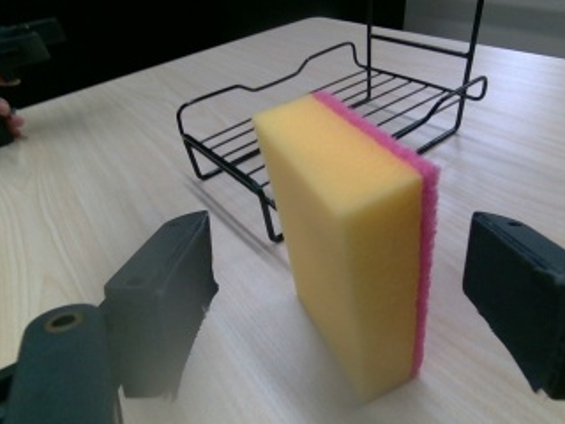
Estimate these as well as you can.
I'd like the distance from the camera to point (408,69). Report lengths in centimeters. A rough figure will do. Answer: Looks like 43 cm.
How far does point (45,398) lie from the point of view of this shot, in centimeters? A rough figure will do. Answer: It's about 5 cm away.
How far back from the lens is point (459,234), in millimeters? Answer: It's 228 mm away.
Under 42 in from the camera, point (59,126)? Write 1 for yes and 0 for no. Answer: 1
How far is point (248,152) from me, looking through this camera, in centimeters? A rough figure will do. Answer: The camera is 34 cm from point (248,152).
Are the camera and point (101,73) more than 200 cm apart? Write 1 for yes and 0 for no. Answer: 0
